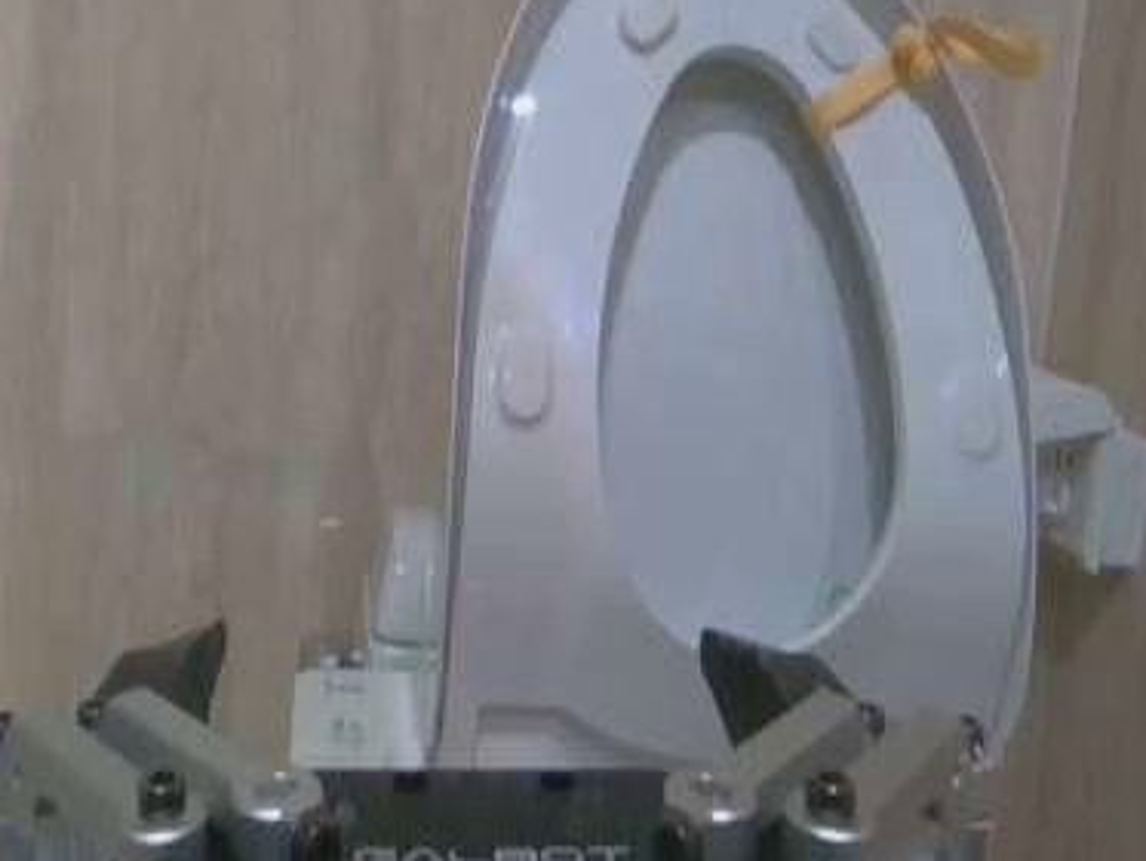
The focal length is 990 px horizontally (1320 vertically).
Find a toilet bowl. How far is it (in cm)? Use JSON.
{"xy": [741, 407], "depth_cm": 66.0}
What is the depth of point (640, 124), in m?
0.62
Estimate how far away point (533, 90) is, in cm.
62.3
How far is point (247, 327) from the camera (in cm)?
90.6
